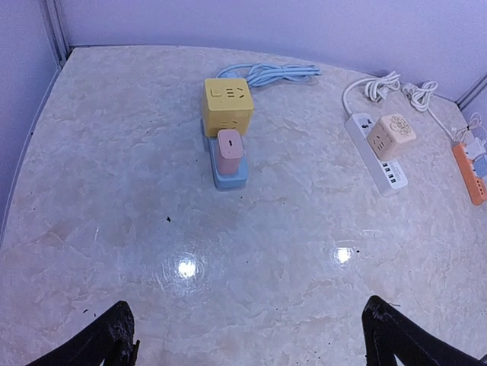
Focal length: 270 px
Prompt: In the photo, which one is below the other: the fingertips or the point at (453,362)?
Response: the point at (453,362)

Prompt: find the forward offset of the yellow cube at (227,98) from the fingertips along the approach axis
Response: 0.28 meters

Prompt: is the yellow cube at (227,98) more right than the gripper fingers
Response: no

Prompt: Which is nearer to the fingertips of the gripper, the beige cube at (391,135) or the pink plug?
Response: the pink plug

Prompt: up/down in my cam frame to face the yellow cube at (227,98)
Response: up

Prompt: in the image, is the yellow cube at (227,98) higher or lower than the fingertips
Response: higher

